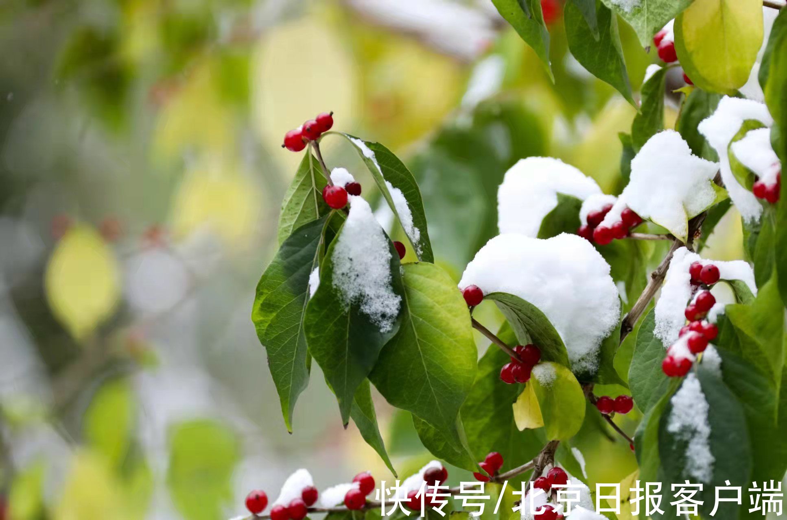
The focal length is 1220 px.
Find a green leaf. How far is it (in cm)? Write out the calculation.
Position in the image: (287, 312)
Edge pixels: (287, 429), (298, 228)
Apparent size = √((298 − 287)² + (429 − 228)²) = 201 px
Physical size ≈ 6.7 cm
Distance = focal length × physical size ÷ apparent size = 1220 × 6.7 ÷ 201 = 40.7 cm
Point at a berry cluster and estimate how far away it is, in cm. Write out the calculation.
Position in the image: (696, 322)
Edge pixels: (678, 377), (711, 264)
Apparent size = √((711 − 678)² + (377 − 264)²) = 118 px
Physical size ≈ 3.7 cm
Distance = focal length × physical size ÷ apparent size = 1220 × 3.7 ÷ 118 = 38.3 cm
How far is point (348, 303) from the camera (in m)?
0.387
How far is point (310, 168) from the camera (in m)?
0.417
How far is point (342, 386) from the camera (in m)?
0.379
